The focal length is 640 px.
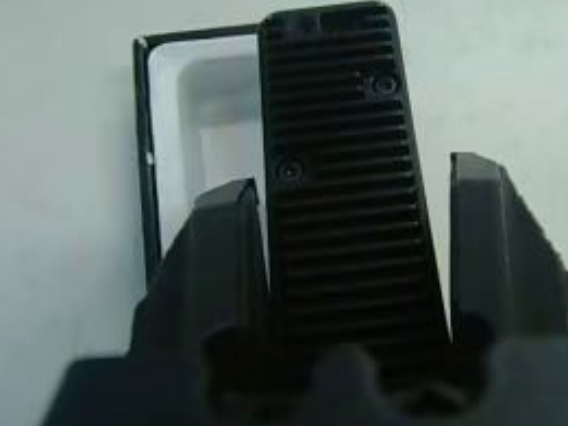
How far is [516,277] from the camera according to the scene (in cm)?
8.1

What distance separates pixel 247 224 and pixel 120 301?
7.4 centimetres

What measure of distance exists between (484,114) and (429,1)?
38 mm

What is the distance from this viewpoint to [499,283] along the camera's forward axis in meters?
0.080

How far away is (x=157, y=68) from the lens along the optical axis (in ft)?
0.512

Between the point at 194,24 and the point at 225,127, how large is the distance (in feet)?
0.113

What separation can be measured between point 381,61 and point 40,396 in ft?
0.353

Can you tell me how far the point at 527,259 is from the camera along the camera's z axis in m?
0.084

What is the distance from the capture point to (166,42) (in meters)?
0.158

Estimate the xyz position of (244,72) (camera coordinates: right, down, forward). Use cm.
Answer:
(-0.9, -3.5, 16.0)

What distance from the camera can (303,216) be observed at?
0.111 metres

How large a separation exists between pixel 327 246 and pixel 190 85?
6.9 centimetres

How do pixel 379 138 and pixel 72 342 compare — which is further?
pixel 72 342

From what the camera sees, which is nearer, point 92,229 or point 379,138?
point 379,138

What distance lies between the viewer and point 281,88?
0.121 meters

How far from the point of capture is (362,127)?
11.6 cm

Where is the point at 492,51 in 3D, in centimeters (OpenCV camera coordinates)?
(5.9, -4.6, 17.6)

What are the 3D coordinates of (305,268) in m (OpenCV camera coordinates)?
(0.004, 0.009, 0.107)

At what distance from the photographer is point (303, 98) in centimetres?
12.0

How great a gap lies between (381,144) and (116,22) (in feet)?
0.337
